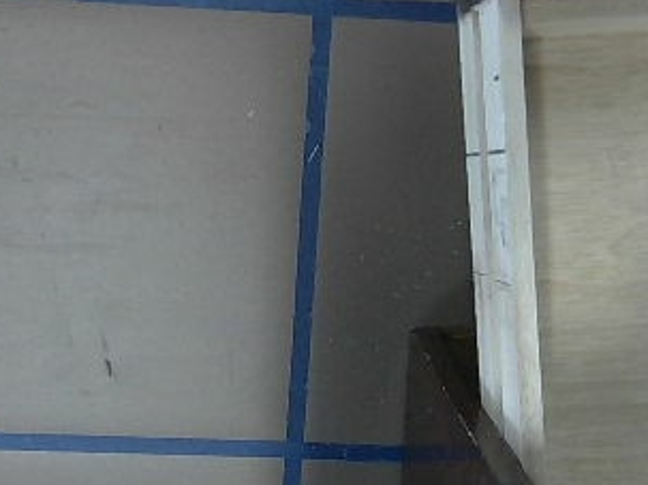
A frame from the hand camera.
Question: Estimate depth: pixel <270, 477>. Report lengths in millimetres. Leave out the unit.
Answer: 546

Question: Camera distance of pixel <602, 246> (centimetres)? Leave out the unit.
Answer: 41.2

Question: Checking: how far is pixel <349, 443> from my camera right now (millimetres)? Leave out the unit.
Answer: 545

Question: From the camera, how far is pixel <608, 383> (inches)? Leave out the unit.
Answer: 16.3

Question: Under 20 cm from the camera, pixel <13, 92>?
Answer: no

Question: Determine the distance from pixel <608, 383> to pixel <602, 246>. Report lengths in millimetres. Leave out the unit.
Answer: 57

